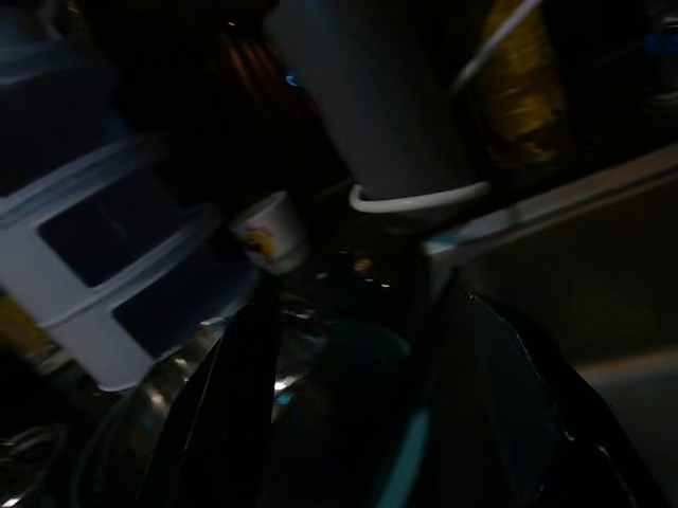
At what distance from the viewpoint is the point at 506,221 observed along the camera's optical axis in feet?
1.231

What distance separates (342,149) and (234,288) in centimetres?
20.7

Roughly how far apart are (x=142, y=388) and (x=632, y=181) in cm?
38.0

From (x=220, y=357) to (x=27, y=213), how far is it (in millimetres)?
395

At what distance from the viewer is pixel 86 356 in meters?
0.425

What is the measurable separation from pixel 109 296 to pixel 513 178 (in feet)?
1.307

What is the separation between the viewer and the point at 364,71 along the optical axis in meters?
0.349

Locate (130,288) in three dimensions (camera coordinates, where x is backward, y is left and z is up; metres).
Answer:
(-0.408, 0.198, -0.038)

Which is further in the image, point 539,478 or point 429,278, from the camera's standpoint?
point 429,278

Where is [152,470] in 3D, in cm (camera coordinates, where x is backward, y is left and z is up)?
(-6.4, 2.8, -3.3)

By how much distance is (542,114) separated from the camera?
39.2 cm

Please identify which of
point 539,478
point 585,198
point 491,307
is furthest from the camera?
point 585,198

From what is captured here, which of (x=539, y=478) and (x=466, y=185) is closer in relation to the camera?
(x=539, y=478)

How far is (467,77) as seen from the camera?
38.4 cm

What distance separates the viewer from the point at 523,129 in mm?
404

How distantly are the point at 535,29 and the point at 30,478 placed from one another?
508 millimetres

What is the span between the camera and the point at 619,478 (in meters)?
0.061

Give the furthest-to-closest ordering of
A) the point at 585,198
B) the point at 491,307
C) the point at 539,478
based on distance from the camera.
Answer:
1. the point at 585,198
2. the point at 491,307
3. the point at 539,478

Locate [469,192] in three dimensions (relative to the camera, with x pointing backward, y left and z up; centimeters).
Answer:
(-35.6, -11.0, 4.7)

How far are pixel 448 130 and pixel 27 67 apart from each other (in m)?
0.399

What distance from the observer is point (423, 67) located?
35.5cm

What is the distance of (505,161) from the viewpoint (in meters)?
0.420

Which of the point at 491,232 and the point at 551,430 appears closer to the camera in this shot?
the point at 551,430
